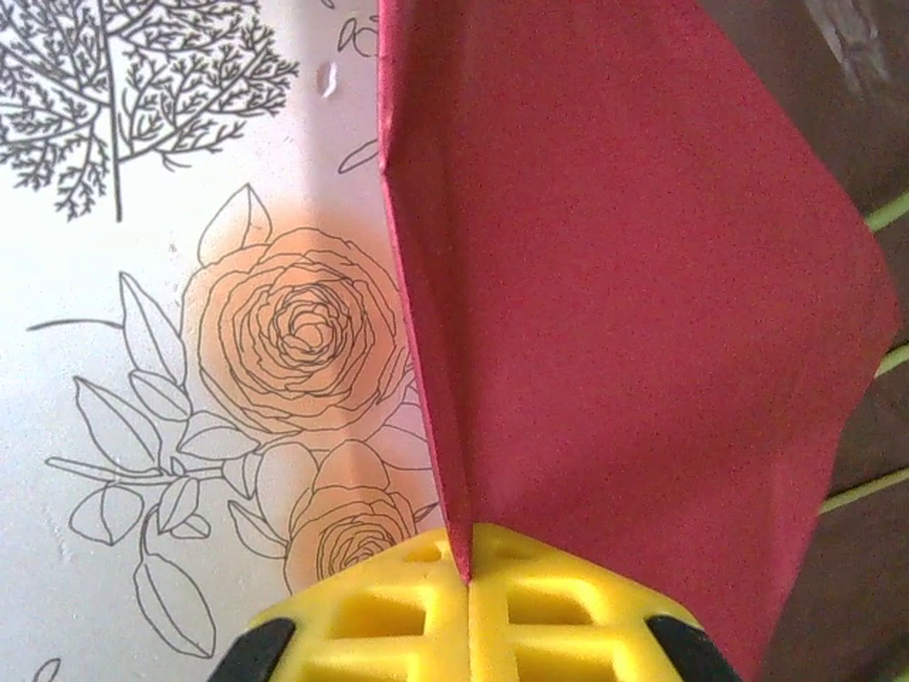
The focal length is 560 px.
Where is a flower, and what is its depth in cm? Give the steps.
Location: (294, 320)
Edge pixels: (274, 237), (321, 449)
Size in pixels = √((321 − 274)² + (449 − 237)²) = 217 px
Actual size ≈ 3.9 cm
Distance from the camera = focal length × actual size ÷ size in pixels = 560 × 3.9 ÷ 217 = 10.1 cm
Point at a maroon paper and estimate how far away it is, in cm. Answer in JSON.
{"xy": [651, 306], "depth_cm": 13.0}
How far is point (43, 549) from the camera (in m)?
0.08
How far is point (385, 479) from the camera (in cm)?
10.7
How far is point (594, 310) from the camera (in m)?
0.12
